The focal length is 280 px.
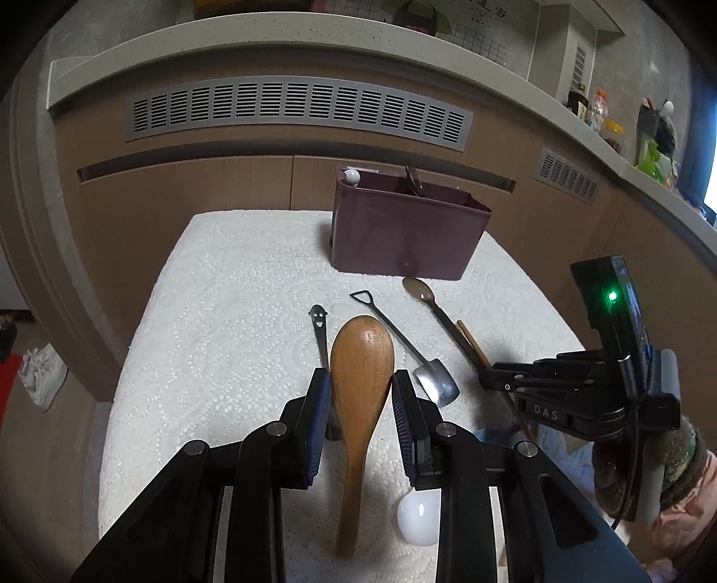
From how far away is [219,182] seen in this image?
0.376 meters

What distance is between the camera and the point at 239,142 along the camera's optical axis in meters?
0.347

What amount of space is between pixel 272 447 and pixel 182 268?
29.0cm

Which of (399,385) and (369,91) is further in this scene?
(369,91)

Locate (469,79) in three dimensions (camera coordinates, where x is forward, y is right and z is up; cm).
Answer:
(30.3, 17.6, 35.6)

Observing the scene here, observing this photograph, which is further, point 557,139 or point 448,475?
point 557,139

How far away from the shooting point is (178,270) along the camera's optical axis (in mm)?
273

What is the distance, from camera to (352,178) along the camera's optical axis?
0.974ft

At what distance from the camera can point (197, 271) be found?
279 millimetres

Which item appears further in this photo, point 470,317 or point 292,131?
point 292,131

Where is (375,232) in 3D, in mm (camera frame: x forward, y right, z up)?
(291, 17, 76)

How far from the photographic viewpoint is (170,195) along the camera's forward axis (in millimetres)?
362

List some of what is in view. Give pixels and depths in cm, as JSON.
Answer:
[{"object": "wooden spoon", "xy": [359, 386], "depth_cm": 11.8}, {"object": "wooden cabinet wall", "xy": [202, 193], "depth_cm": 37.9}]

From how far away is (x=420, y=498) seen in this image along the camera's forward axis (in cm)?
15.0

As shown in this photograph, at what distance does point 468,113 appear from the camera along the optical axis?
0.363m

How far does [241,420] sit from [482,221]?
1.043ft

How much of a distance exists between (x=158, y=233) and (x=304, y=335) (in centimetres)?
39.2

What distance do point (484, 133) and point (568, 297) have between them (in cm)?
63.9
